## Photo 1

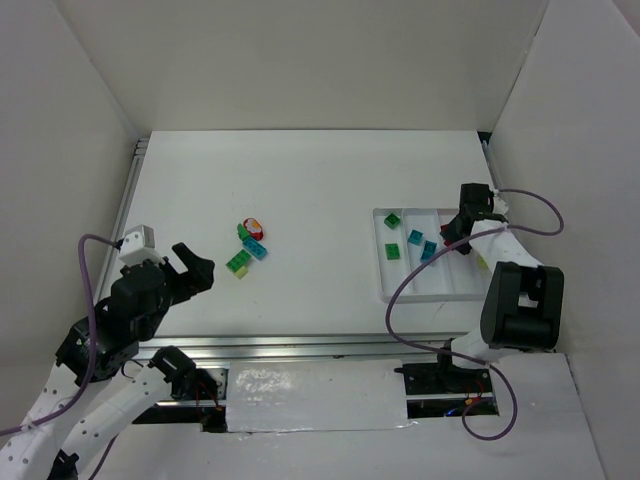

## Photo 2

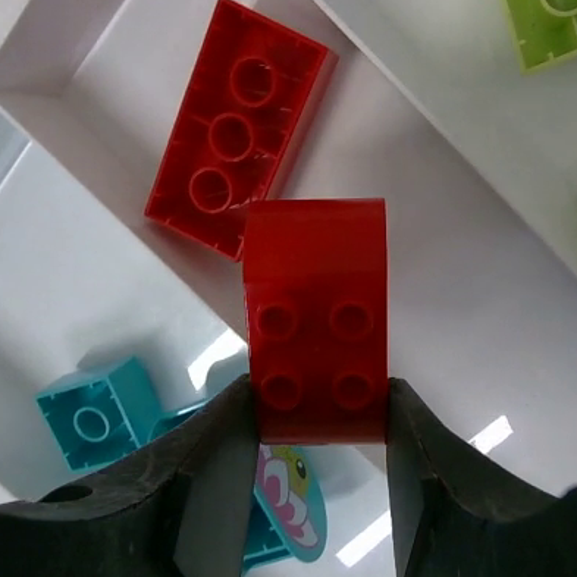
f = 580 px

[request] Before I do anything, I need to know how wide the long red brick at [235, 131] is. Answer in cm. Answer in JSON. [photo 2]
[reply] {"answer_cm": 3.3}
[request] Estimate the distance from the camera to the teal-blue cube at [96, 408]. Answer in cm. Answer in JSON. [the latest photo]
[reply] {"answer_cm": 19.3}
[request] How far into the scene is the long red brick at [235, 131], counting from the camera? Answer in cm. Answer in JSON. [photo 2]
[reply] {"answer_cm": 16.1}
